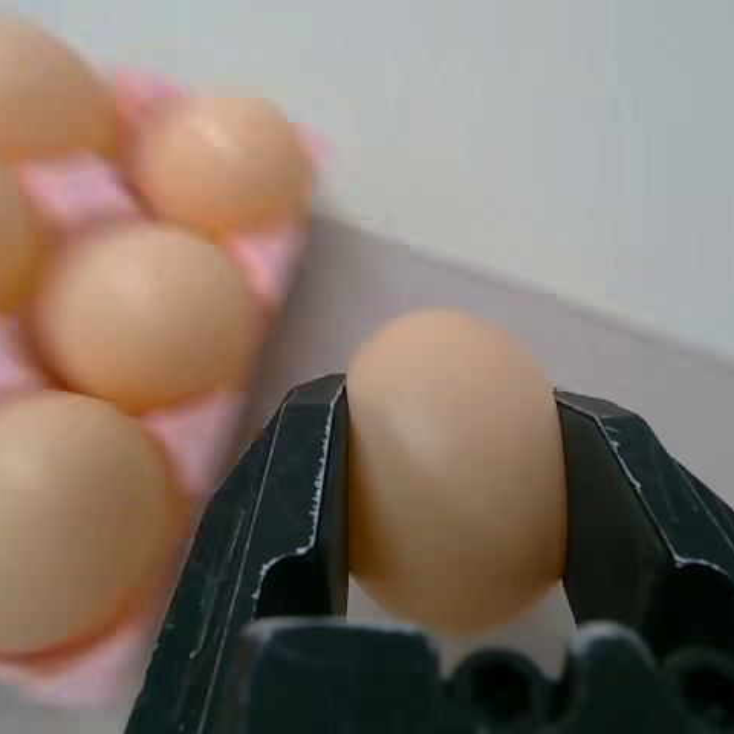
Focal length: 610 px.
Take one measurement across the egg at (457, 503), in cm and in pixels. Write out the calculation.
True size ≈ 4.7 cm
Edge pixels: (457, 312), (457, 632)
Size in the image = 632 - 312 = 320 px
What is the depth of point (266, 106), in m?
0.149
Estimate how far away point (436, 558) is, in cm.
7.8
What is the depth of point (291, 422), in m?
0.080
